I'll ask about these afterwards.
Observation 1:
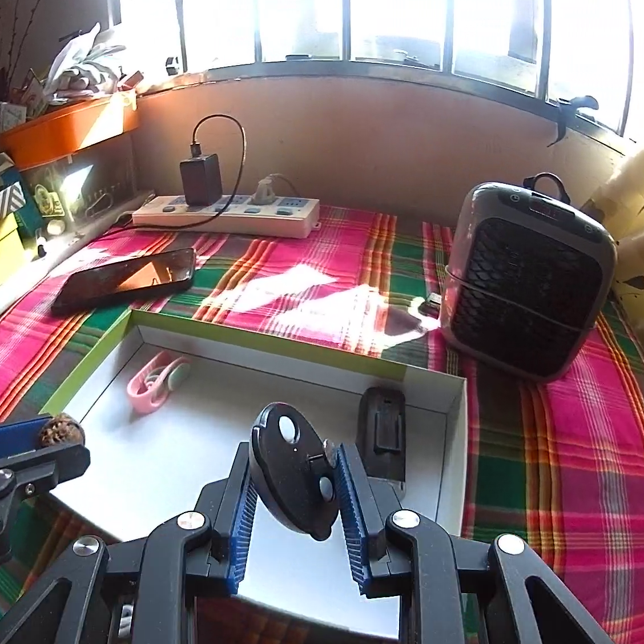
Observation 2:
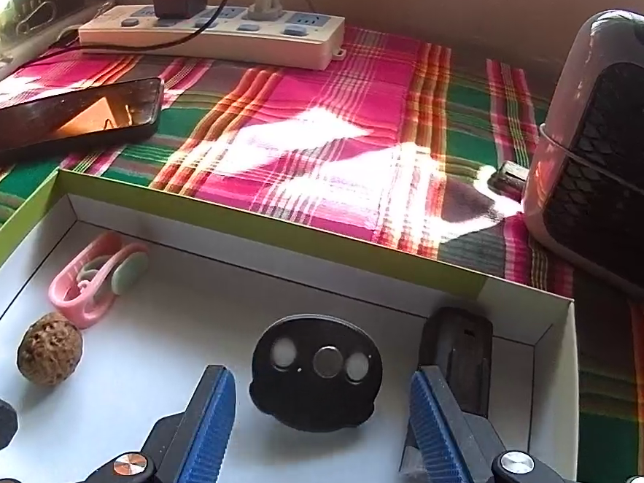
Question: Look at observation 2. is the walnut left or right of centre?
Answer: left

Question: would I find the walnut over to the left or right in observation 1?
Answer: left

